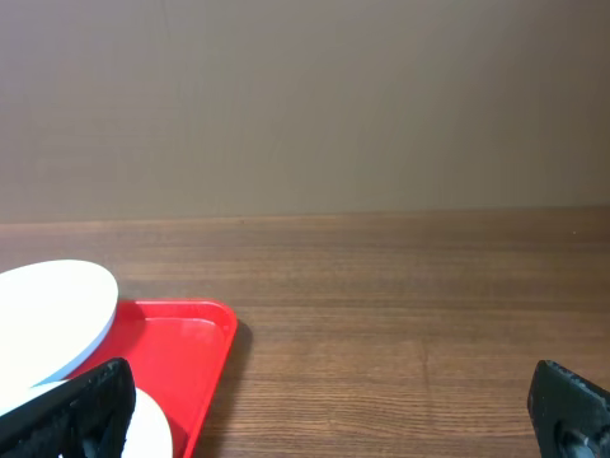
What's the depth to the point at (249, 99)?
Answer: About 22.3in.
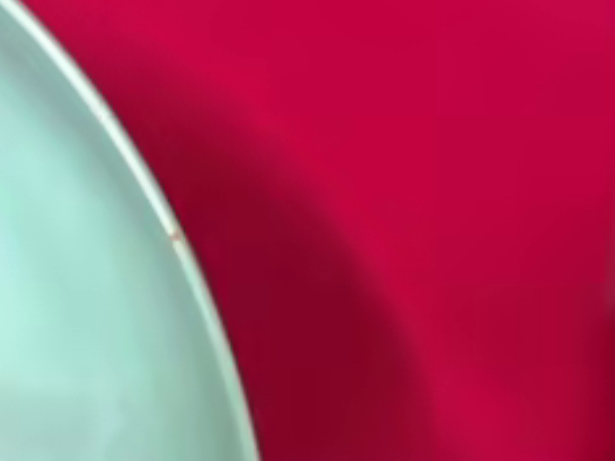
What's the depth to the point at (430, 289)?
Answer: About 7.1in.
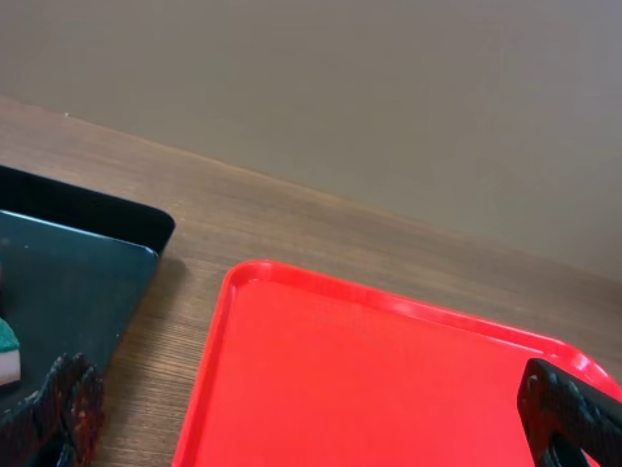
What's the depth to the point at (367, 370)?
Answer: About 13.6in.
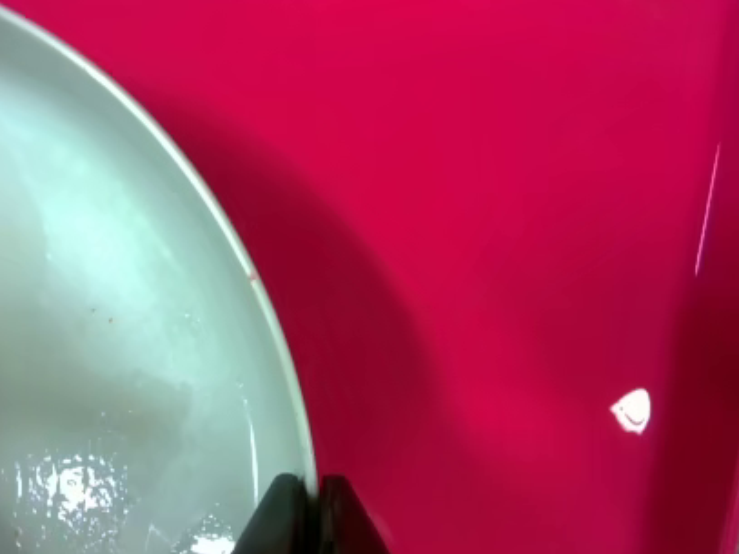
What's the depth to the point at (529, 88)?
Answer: About 6.1in.
